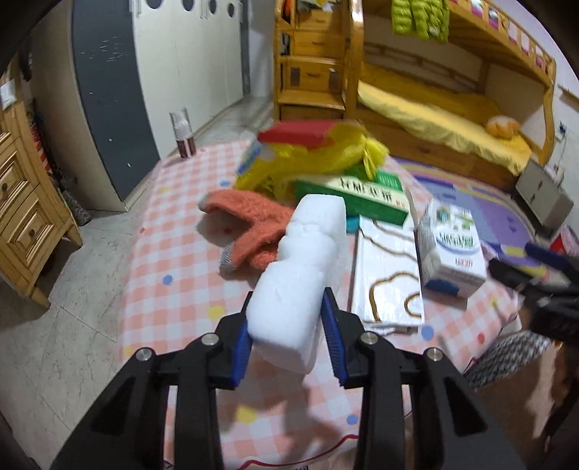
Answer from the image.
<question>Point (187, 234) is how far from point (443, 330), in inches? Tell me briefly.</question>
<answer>The estimated distance from point (187, 234) to point (443, 330) is 11.5 inches.</answer>
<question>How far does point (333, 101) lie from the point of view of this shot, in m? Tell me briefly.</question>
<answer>Measured from the camera, point (333, 101) is 1.205 meters away.</answer>
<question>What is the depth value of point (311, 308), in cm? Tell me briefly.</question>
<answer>The camera sees point (311, 308) at a depth of 9.7 centimeters.</answer>
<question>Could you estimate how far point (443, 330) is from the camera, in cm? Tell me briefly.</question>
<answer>In this image, the depth of point (443, 330) is roughly 16.4 centimeters.</answer>
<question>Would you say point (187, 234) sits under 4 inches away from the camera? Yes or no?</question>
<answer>no</answer>
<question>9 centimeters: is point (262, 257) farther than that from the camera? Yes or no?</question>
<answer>yes</answer>
